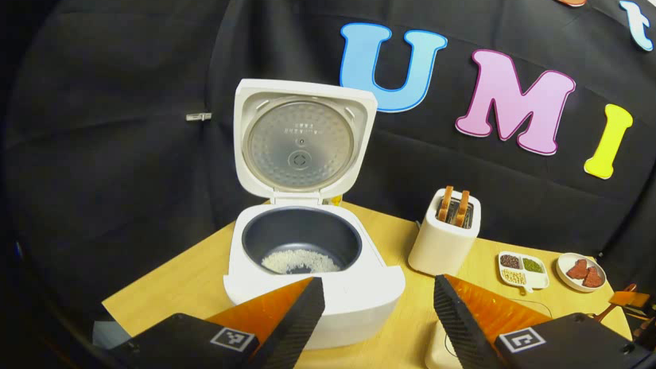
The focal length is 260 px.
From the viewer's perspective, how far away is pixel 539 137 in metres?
0.546

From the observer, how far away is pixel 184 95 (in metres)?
0.761

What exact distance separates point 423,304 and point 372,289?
0.879 ft

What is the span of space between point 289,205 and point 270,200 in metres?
0.042

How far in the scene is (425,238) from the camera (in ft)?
1.662

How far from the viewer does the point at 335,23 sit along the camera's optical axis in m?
0.672

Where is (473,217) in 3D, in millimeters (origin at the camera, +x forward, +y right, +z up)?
(489, 315, -89)

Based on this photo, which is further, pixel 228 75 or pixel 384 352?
pixel 228 75

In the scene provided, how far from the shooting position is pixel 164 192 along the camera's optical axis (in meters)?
0.819

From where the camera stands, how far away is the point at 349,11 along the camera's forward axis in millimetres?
637

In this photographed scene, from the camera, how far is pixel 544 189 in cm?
58.4

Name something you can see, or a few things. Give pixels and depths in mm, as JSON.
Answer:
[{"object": "white rice cooker", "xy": [356, 293], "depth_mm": 272}, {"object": "pale rice container", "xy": [437, 353], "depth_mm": 291}]

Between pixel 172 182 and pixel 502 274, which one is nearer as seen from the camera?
pixel 502 274

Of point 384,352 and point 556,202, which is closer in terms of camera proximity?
point 384,352

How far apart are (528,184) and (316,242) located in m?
0.653

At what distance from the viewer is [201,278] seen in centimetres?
45.7

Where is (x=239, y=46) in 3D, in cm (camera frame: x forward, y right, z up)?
(77.3, -35.6, 55.7)

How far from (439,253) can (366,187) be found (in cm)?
39.0
